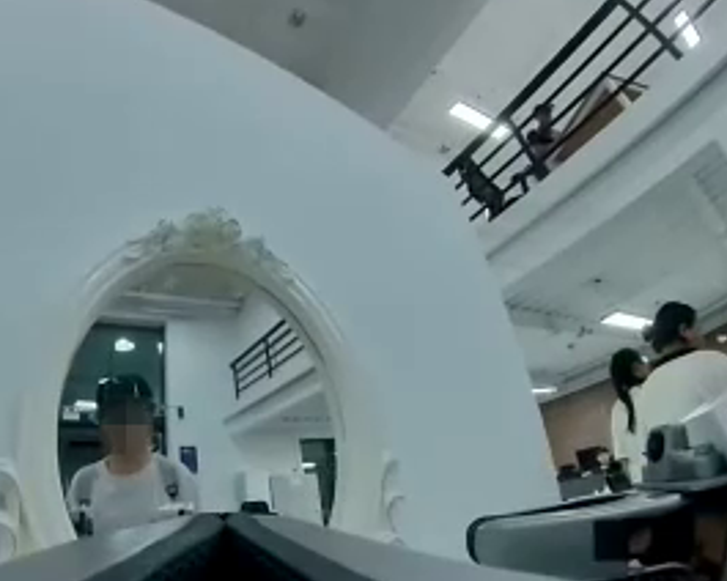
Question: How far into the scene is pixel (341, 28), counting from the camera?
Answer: 4190 millimeters

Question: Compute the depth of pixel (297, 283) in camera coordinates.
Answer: 747 millimeters

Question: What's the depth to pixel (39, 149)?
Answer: 576 millimeters

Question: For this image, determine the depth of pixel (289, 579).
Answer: 77 millimeters

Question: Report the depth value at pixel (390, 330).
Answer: 883 millimeters

